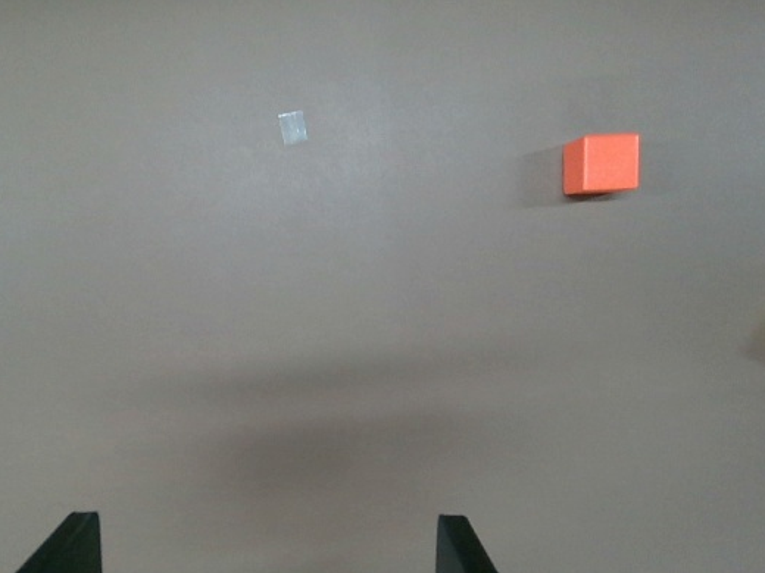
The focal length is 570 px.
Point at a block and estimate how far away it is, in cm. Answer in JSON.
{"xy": [602, 163], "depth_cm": 51.7}
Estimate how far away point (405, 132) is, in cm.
55.9
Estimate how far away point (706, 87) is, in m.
0.542
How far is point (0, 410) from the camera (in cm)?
61.2
